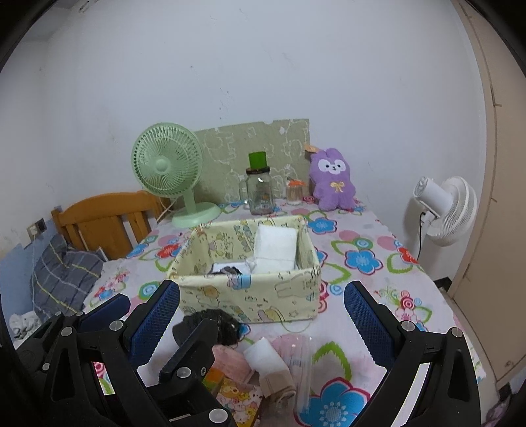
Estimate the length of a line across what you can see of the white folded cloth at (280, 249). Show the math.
Physical span ≈ 6.9 cm
Endpoints: (254, 248), (296, 251)
Span in the image = √((296 - 254)² + (251 - 248)²) = 42 px
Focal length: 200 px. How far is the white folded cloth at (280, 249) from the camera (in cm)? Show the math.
Distance = focal length · physical span / span in the image = 200 · 6.9 / 42 = 32.9 cm
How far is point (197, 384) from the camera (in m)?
0.065
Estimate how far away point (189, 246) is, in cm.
31.1
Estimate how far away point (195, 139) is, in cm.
47.2
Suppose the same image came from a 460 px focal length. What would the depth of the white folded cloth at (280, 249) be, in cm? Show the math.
Distance = focal length · physical span / span in the image = 460 · 6.9 / 42 = 75.6 cm
